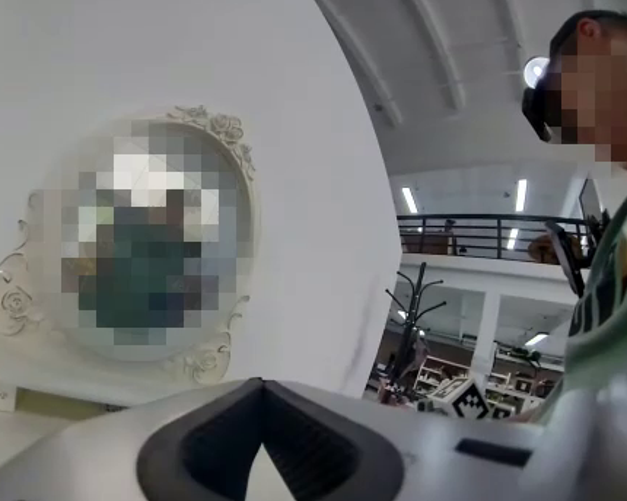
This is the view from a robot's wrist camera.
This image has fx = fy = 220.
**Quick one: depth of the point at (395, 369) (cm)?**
117.0 cm

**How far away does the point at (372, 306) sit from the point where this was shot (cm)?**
148.6 cm

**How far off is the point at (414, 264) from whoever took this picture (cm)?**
360.0 cm

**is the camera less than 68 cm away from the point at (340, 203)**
nope

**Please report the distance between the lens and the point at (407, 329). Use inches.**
48.6 in

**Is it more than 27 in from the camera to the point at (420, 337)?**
yep

